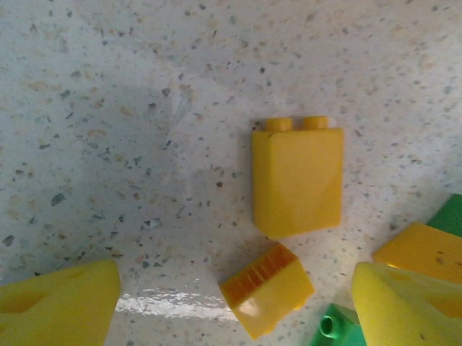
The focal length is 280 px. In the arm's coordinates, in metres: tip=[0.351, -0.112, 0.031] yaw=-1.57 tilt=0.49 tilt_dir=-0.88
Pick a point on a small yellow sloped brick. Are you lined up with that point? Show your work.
Small yellow sloped brick: pixel (267, 287)
Where the gripper would land: (216, 251)
Gap right in the image ~ 0.015 m
Gap up in the image ~ -0.010 m
Image right, in the arm's axes = (cos(yaw), sin(yaw)) = (cos(-1.57), sin(-1.57)) = (0.001, -1.000)
Image up, in the arm's axes = (-sin(yaw), cos(yaw)) = (1.000, 0.001)
Move = gap right * image right + gap up * image up = 0.015 * (0.001, -1.000) + (-0.010) * (1.000, 0.001) = (-0.010, -0.015) m
Target = tip + move = (0.351, -0.112) + (-0.010, -0.015) = (0.341, -0.127) m
Length of the move = sqrt((-0.010)**2 + (-0.015)**2) = 0.018 m
Lined up (within 0.02 m)? 0.018 < 0.02, so yes
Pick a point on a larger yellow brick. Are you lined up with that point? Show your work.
Larger yellow brick: pixel (297, 180)
Where the gripper would land: (216, 251)
Gap right in the image ~ 0.025 m
Gap up in the image ~ 0.030 m
Image right, in the arm's axes = (cos(yaw), sin(yaw)) = (cos(-1.57), sin(-1.57)) = (0.001, -1.000)
Image up, in the arm's axes = (-sin(yaw), cos(yaw)) = (1.000, 0.001)
Move = gap right * image right + gap up * image up = 0.025 * (0.001, -1.000) + 0.030 * (1.000, 0.001) = (0.030, -0.025) m
Target = tip + move = (0.351, -0.112) + (0.030, -0.025) = (0.381, -0.137) m
Length of the move = sqrt(0.030**2 + (-0.025)**2) = 0.039 m
Lined up (within 0.02 m)? 0.039 >= 0.02, so no
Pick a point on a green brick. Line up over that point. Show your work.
Green brick: pixel (333, 330)
Where the gripper would land: (216, 251)
Gap right in the image ~ 0.051 m
Gap up in the image ~ -0.042 m
Image right, in the arm's axes = (cos(yaw), sin(yaw)) = (cos(-1.57), sin(-1.57)) = (0.001, -1.000)
Image up, in the arm's axes = (-sin(yaw), cos(yaw)) = (1.000, 0.001)
Move = gap right * image right + gap up * image up = 0.051 * (0.001, -1.000) + (-0.042) * (1.000, 0.001) = (-0.042, -0.051) m
Target = tip + move = (0.351, -0.112) + (-0.042, -0.051) = (0.309, -0.163) m
Length of the move = sqrt((-0.042)**2 + (-0.051)**2) = 0.066 m
Lined up already (within 0.02 m)? 0.066 >= 0.02, so no
